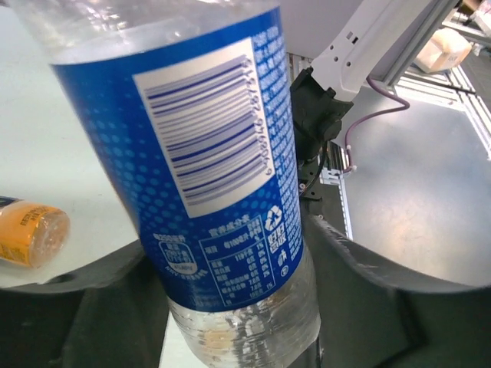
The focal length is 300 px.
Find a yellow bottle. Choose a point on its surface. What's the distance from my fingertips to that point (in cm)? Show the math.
Where the fingertips would meet: pixel (244, 222), depth ≈ 14.9 cm
Yellow bottle: pixel (34, 229), depth ≈ 30.6 cm
Forward = object depth − fingertip depth = 30.6 − 14.9 = 15.7 cm
Right of the fingertips ≈ -21.8 cm
Down from the fingertips ≈ 2.7 cm
Total distance = √(forward² + right² + down²) = √(15.7² + (-21.8)² + 2.7²) = 27.0 cm
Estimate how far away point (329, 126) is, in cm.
41.5
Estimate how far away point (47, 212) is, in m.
0.32
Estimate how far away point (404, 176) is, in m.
0.56
